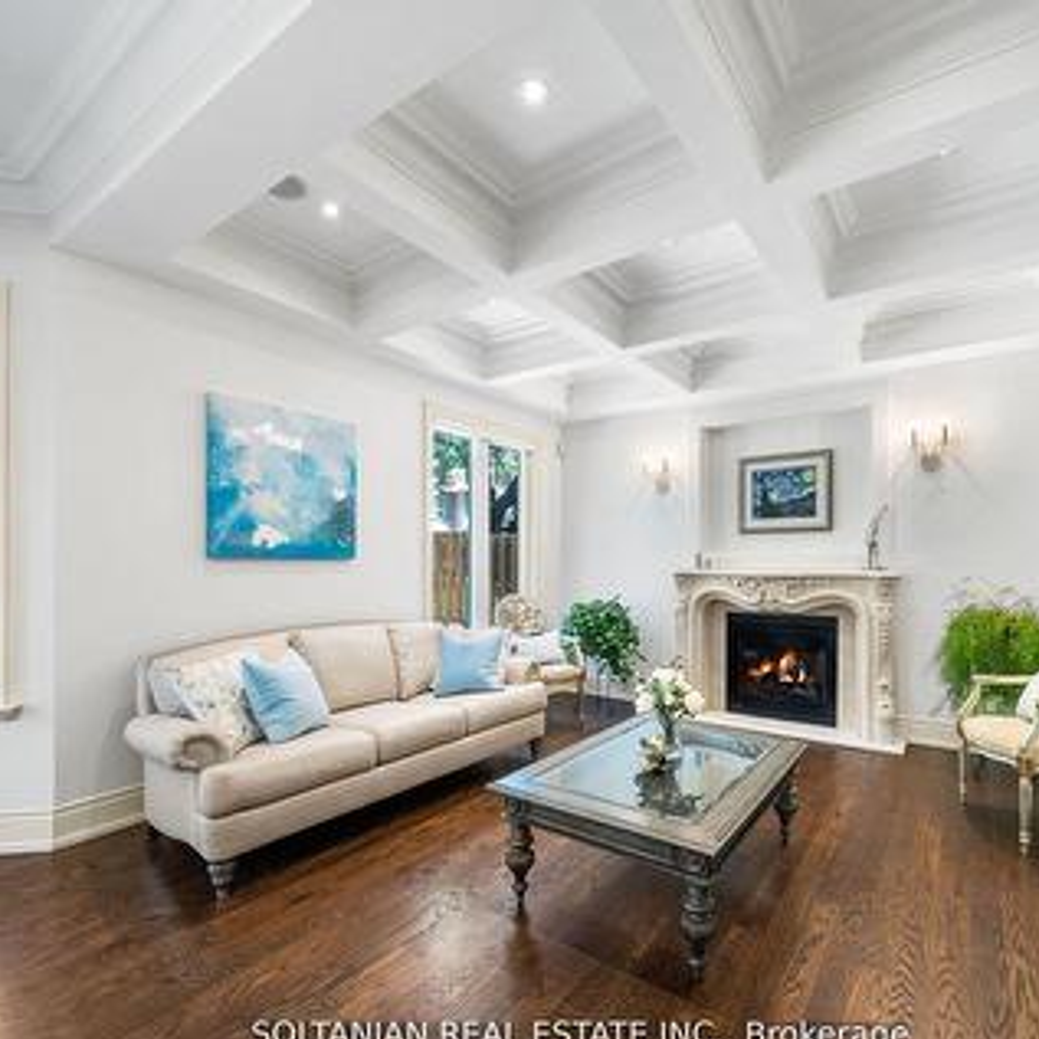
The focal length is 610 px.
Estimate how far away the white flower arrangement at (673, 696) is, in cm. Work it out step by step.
Opposite edges: (634, 700), (705, 700)
Real size ≈ 29.4 cm
Apparent size = 705 - 634 = 71 px
Distance = focal length · real size / apparent size = 610 · 29.4 / 71 = 252.6 cm
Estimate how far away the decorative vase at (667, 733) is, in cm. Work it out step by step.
Opposite edges: (663, 708), (672, 757)
Real size ≈ 20.8 cm
Apparent size = √((672 - 663)² + (757 - 708)²) = 50 px
Distance = focal length · real size / apparent size = 610 · 20.8 / 50 = 253.8 cm
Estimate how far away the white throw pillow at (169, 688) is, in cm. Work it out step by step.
Opposite edges: (159, 665), (173, 717)
Real size ≈ 23.9 cm
Apparent size = √((173 - 159)² + (717 - 665)²) = 54 px
Distance = focal length · real size / apparent size = 610 · 23.9 / 54 = 270.0 cm
